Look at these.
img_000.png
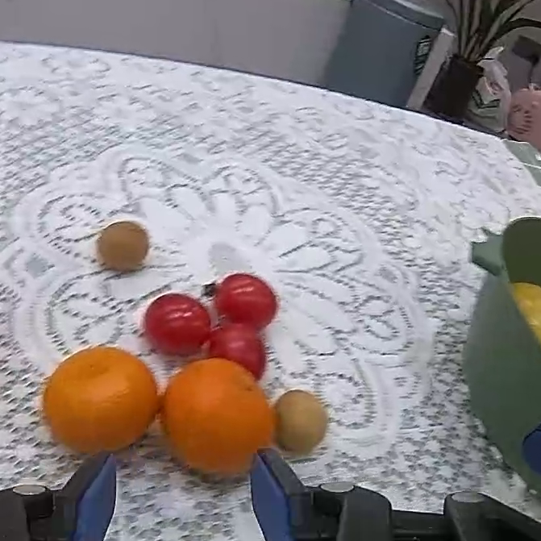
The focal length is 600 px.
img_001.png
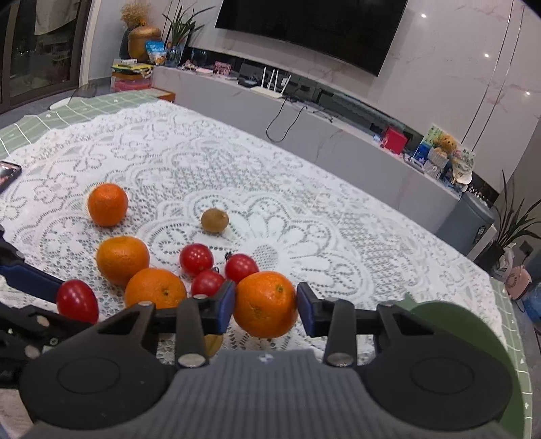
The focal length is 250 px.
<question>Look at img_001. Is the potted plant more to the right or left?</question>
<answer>left</answer>
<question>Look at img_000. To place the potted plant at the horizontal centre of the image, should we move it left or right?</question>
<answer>left</answer>
